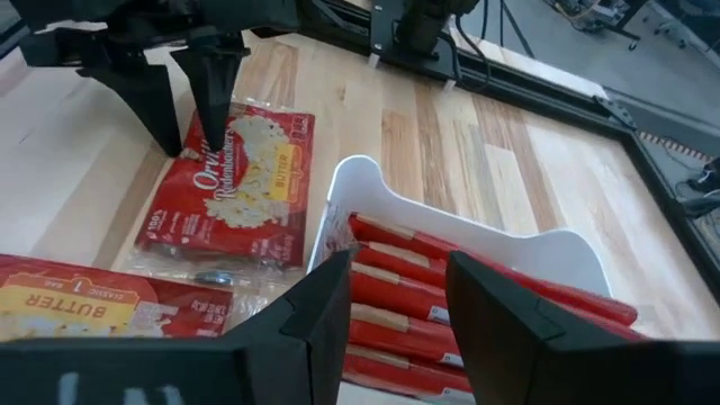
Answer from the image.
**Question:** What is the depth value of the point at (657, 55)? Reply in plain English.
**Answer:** 417.7 cm from the camera.

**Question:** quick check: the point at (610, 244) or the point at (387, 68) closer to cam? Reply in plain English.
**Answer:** Pretty sure it's the point at (610, 244).

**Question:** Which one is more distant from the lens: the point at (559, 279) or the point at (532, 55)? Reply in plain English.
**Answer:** the point at (532, 55)

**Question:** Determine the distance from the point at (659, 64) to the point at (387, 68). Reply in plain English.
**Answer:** About 497.1 cm.

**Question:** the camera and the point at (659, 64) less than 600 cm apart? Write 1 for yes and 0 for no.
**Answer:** 1

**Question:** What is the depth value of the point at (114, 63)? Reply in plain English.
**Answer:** Around 24.6 cm.

